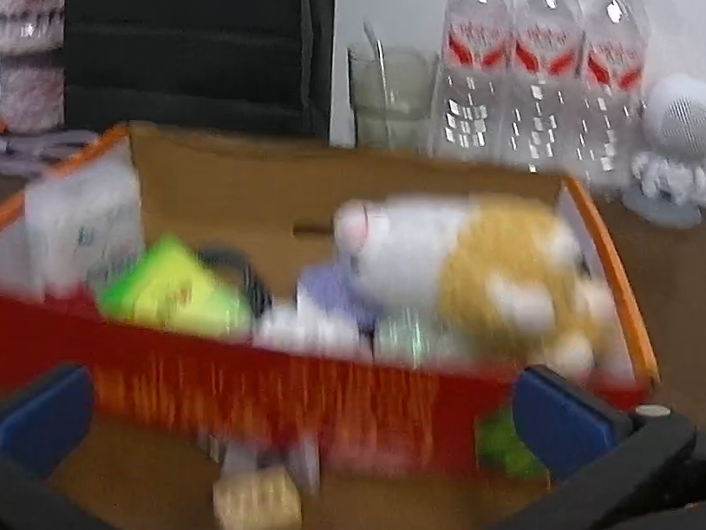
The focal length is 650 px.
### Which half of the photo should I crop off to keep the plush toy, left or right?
left

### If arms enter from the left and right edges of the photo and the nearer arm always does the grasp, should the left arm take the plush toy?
no

